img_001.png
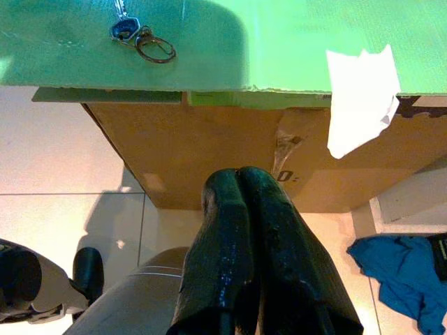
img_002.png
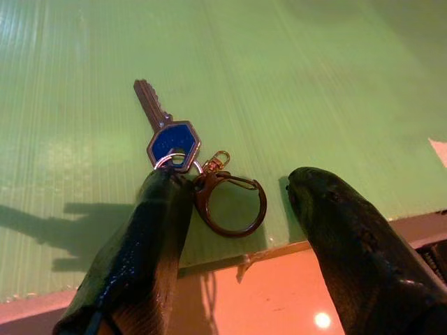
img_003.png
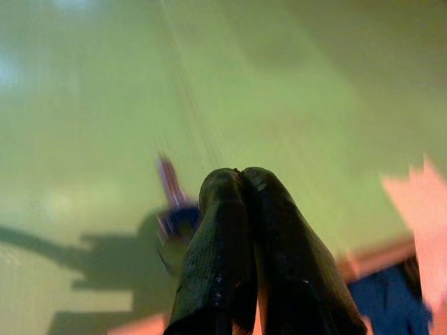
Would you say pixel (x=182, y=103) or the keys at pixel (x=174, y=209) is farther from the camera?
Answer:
pixel (x=182, y=103)
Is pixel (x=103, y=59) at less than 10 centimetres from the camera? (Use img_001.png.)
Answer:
nope
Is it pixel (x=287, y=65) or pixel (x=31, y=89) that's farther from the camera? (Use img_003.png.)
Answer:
pixel (x=287, y=65)
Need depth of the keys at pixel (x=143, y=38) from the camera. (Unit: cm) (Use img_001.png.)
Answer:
18.9 centimetres
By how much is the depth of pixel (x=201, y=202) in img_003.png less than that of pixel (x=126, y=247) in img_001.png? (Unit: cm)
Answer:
60.0 centimetres
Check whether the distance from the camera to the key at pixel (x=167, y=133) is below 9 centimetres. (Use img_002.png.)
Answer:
nope
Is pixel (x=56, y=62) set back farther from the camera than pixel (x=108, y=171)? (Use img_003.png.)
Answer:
yep
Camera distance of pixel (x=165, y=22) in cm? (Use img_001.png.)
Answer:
19.9 centimetres
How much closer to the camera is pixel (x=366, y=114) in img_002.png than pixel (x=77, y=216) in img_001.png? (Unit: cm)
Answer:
56.4 centimetres
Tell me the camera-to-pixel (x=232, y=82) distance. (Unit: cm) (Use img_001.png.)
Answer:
18.0 centimetres
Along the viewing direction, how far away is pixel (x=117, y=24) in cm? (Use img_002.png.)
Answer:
16.2 centimetres
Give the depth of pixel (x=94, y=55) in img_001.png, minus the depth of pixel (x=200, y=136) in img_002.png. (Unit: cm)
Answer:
5.9 centimetres
